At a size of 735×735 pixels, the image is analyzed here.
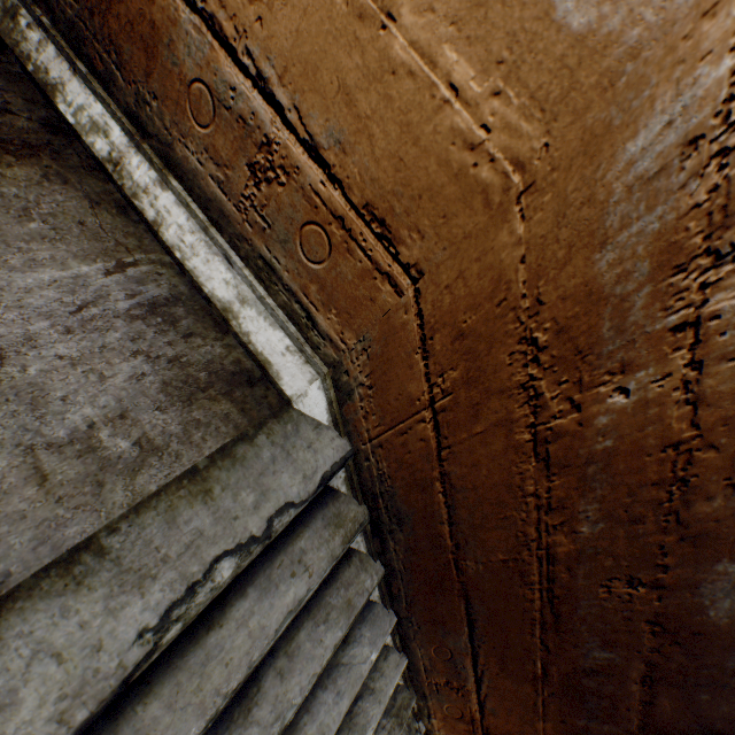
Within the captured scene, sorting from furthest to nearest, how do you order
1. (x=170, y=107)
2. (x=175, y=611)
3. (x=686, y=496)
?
(x=170, y=107) → (x=175, y=611) → (x=686, y=496)

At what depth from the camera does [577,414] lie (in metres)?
0.80

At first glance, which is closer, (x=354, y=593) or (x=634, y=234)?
(x=634, y=234)

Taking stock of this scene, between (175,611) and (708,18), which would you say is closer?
(708,18)

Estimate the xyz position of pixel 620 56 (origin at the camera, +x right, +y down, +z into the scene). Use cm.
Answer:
(37, -46, 54)

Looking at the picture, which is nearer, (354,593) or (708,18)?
(708,18)

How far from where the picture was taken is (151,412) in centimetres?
101

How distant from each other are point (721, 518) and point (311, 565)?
106 centimetres

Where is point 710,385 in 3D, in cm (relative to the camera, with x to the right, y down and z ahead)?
(60, 3, 65)

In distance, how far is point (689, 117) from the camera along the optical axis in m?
0.53

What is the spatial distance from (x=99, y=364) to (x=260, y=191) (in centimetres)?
65

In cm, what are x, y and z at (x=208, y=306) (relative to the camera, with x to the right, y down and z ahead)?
(-55, -21, 127)

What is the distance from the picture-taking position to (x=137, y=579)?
811mm

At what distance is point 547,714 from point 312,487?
47.6 inches

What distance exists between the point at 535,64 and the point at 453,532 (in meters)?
1.19

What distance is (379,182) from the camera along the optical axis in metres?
0.83

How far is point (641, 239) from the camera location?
0.62m

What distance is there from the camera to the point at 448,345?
0.91m

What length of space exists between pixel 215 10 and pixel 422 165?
2.16ft

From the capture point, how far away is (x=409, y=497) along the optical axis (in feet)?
4.09

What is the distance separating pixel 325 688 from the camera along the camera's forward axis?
1.36 meters

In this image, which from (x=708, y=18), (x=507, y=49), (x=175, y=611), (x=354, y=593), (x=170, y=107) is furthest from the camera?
(x=354, y=593)

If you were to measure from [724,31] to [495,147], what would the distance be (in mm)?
305
